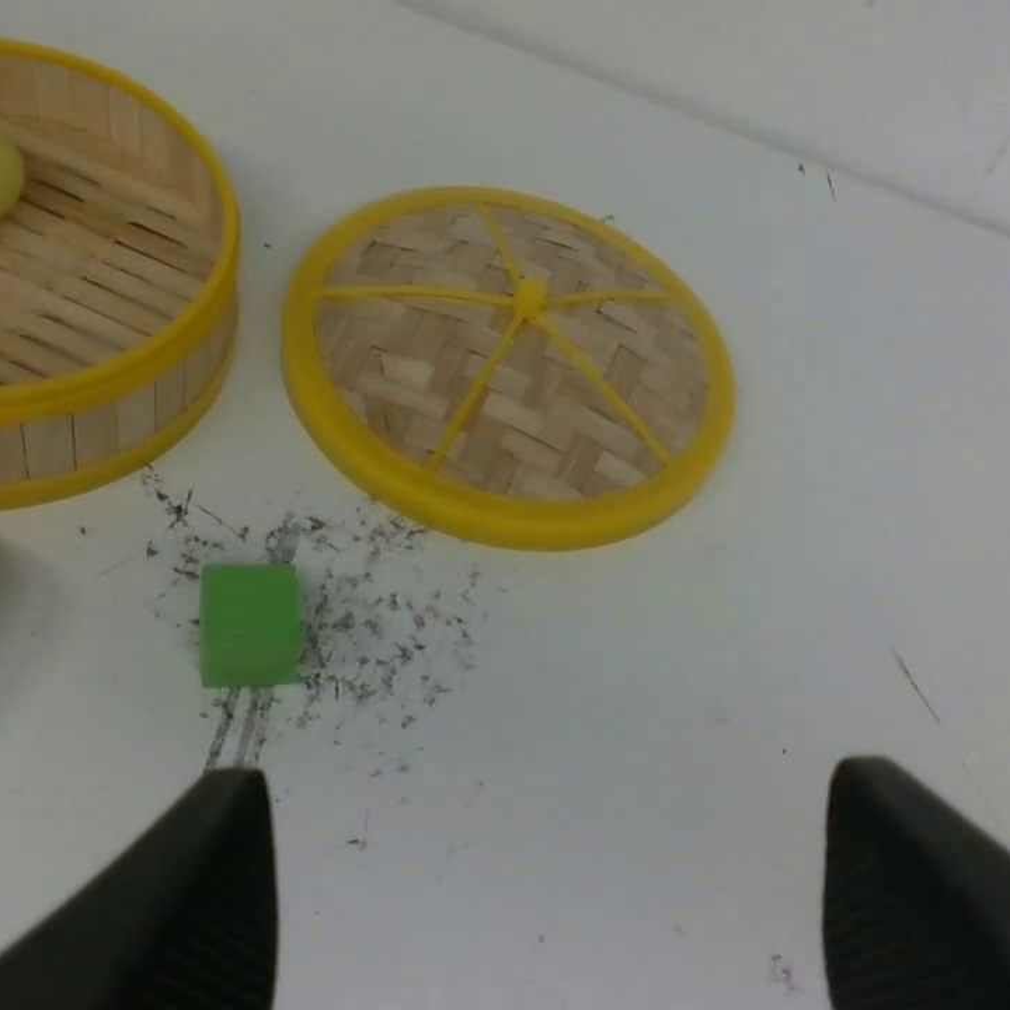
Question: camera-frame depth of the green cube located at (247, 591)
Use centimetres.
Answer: About 47.3 cm.

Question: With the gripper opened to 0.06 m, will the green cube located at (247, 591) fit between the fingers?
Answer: Yep

